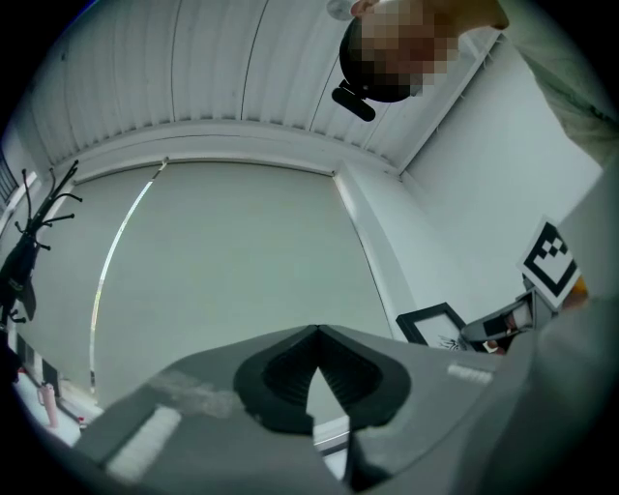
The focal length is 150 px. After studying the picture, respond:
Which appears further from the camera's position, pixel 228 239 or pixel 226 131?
pixel 226 131

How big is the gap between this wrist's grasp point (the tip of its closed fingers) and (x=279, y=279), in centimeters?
65.4

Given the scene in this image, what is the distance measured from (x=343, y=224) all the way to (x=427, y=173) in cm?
141.2

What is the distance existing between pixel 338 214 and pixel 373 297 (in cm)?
70.1

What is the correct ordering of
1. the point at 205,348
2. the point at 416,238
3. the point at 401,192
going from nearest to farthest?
1. the point at 205,348
2. the point at 416,238
3. the point at 401,192

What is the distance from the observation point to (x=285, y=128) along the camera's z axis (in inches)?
46.28

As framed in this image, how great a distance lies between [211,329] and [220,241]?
1.504ft

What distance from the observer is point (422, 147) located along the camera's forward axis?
1.38 m

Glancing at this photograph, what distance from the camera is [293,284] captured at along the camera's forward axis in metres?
0.74

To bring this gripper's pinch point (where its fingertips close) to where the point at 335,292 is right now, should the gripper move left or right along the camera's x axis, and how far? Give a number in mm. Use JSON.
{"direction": "right", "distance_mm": 122}

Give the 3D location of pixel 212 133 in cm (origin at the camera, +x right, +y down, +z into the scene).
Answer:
(-91.7, -108.1, 96.6)

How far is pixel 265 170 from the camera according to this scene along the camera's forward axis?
1200 millimetres

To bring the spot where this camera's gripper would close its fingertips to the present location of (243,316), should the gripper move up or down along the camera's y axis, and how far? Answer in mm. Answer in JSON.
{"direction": "down", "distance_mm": 242}

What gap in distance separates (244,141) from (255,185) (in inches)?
20.69

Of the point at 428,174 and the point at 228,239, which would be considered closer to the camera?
the point at 228,239

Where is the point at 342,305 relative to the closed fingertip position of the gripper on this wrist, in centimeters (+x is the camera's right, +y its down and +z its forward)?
(16.3, 24.7, 65.9)

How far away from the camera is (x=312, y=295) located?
746mm

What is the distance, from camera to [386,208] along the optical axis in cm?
109.8

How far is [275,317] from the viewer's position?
0.63 m

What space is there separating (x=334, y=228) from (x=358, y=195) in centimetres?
38.0

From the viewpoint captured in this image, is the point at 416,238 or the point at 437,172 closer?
the point at 416,238

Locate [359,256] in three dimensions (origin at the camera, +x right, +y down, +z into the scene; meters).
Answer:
(0.334, 0.041, 0.998)

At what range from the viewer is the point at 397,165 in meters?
1.60

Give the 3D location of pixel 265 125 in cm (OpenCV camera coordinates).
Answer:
(-44.6, -121.1, 110.4)

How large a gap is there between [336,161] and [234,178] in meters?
1.04

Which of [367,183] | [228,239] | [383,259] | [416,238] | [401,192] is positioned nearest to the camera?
[228,239]

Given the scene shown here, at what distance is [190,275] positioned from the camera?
58.9 centimetres
